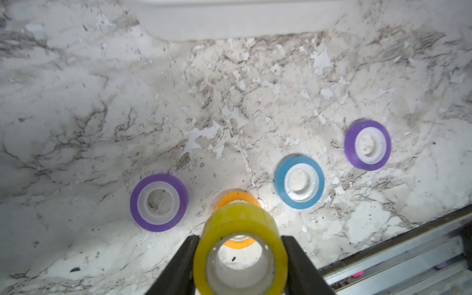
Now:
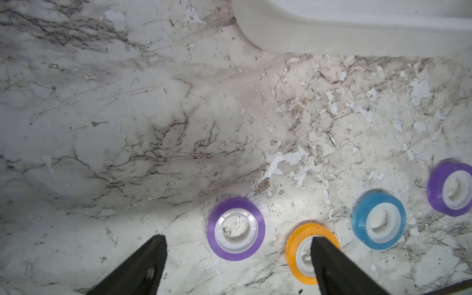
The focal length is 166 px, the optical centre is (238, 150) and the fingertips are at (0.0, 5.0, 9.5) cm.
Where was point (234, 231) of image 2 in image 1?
[161, 205]
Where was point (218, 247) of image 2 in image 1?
[143, 221]
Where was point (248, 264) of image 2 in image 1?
[178, 236]
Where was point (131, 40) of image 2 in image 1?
[50, 46]
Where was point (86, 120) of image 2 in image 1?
[13, 117]
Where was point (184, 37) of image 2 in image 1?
[97, 39]
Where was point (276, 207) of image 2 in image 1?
[199, 179]
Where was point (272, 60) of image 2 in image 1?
[179, 49]
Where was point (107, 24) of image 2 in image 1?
[28, 35]
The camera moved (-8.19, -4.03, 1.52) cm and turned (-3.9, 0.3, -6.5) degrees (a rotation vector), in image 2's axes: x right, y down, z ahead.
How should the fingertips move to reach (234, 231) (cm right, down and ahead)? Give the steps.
Match in image 1: (161, 205)
Lens distortion: small
Without the rotation = (161, 205) rotated by (3.9, -0.3, 6.5) degrees = (156, 184)
Parallax in x = 156 - 234 = -78 px
Pixels from centre = 156 - 238 = -82 px
Depth = (focal length * move right - pixels from centre * move ahead) / parallax = (166 * (-8.19) - (-82) * 1.52) / (-78) = (-1359.54 - (-124.64)) / (-78) = -1234.9 / (-78) = 15.8 cm
Right of the camera ≈ -0.3 cm
Down from the camera ≈ 7.3 cm
From the fingertips = (right, down, depth) - fingertips = (-0.3, 7.3, 15.8) - (0.0, 5.0, 9.5) = (-0.3, 2.3, 6.3) cm
Would the fingertips close on that exact spot? no
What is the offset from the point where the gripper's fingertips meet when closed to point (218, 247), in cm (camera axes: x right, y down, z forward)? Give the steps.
Match in image 1: (143, 221)
Lens distortion: small
Without the rotation = (143, 221) rotated by (3.9, -0.3, 6.5) degrees = (137, 197)
Parallax in x = 137 - 218 = -81 px
Pixels from centre = 137 - 238 = -101 px
Depth = (focal length * move right - pixels from centre * move ahead) / parallax = (166 * (-8.19) - (-101) * 1.52) / (-81) = (-1359.54 - (-153.52)) / (-81) = -1206.02 / (-81) = 14.9 cm
Right of the camera ≈ -1.8 cm
Down from the camera ≈ 8.2 cm
From the fingertips = (right, down, depth) - fingertips = (-1.8, 8.2, 14.9) - (0.0, 5.0, 9.5) = (-1.8, 3.2, 5.4) cm
Would the fingertips close on that exact spot? no
